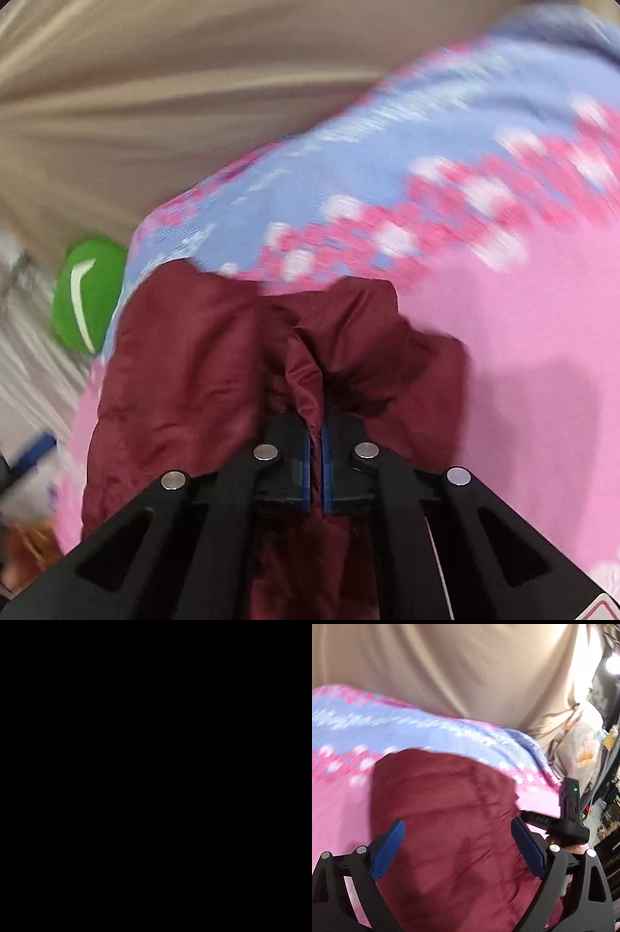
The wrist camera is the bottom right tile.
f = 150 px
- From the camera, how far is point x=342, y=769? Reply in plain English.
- It's about 9.8 inches away.
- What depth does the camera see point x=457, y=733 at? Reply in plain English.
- About 20.5 inches from the camera.
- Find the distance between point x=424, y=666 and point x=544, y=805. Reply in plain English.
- I get 26.6 inches.
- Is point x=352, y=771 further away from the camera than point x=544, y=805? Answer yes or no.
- No.
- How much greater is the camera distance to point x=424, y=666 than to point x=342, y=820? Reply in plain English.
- 7.6 inches more distance.
